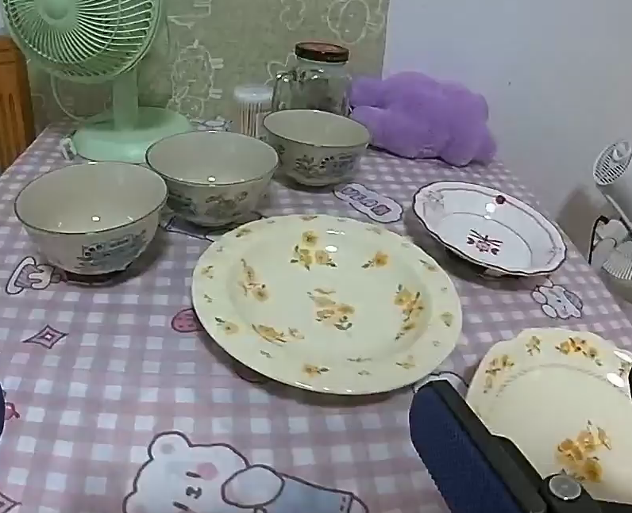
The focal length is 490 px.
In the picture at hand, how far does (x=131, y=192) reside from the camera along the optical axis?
0.404 meters

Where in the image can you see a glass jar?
[315, 78]

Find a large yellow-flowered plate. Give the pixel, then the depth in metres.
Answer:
(325,300), 0.398 metres

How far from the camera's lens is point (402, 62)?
714mm

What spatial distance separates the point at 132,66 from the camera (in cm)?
48.8

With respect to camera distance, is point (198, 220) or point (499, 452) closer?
point (499, 452)

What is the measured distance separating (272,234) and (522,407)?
0.252m

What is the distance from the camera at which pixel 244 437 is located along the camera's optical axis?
0.286 m

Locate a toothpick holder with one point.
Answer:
(254, 106)

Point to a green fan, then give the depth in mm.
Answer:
(85, 15), 421 mm

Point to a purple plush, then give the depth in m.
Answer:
(426,114), 0.664 m

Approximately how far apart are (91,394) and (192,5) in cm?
56.9

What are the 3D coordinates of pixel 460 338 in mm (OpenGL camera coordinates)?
(121, -68, -391)

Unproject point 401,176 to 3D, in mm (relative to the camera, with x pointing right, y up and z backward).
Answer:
(115, 104, -638)

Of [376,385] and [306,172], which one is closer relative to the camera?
[376,385]

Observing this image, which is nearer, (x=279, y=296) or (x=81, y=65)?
(x=279, y=296)

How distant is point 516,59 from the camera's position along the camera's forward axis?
72.7 centimetres

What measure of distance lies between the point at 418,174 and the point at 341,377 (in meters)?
0.417

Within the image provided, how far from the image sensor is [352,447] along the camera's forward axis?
29.2 cm

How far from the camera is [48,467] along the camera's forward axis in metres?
0.236

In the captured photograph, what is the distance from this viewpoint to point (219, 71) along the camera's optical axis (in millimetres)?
689

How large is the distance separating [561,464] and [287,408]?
0.659 feet

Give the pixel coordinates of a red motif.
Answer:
(484, 245)
